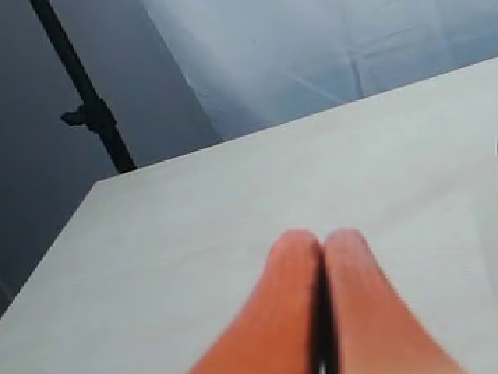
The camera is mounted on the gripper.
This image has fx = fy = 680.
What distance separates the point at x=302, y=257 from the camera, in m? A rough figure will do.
approx. 0.11 m

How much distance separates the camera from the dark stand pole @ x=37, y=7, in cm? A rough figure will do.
approx. 77 cm

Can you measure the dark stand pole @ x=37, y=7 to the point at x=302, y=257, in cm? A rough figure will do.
approx. 74 cm

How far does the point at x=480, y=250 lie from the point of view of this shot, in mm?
approx. 436 mm

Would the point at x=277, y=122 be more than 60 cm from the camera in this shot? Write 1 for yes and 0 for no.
1

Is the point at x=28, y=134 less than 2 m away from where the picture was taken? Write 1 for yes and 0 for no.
1

